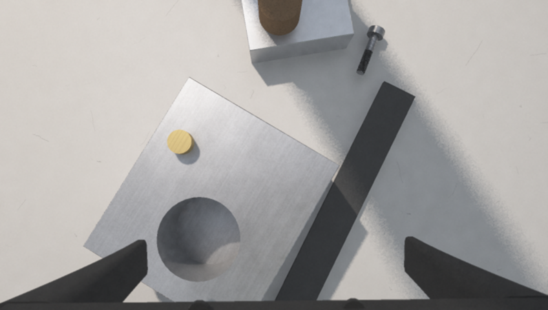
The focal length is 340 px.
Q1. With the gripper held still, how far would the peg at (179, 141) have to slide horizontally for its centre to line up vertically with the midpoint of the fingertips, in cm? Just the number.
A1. 7

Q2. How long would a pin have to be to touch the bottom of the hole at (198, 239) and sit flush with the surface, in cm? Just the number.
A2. 4

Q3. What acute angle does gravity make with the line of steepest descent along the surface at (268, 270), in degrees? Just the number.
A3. 90

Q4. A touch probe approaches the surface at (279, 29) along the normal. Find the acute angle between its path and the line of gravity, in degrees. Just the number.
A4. 90

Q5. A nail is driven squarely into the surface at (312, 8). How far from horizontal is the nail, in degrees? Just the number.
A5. 90

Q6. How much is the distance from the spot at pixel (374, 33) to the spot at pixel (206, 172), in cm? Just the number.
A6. 15

